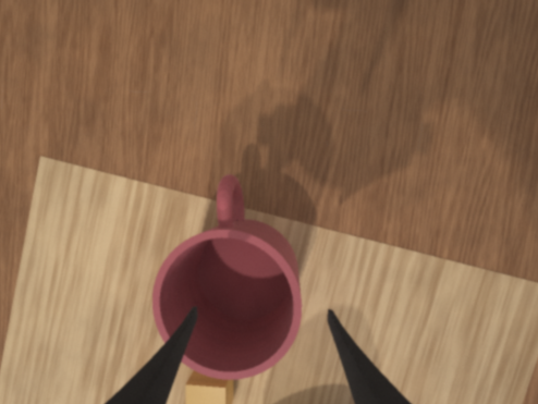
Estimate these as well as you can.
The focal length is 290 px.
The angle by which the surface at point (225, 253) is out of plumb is 90 deg.
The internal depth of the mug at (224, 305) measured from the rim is 73 mm.
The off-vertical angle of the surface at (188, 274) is 0 deg.
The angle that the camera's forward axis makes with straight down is 5 deg.
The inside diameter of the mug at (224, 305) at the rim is 81 mm.
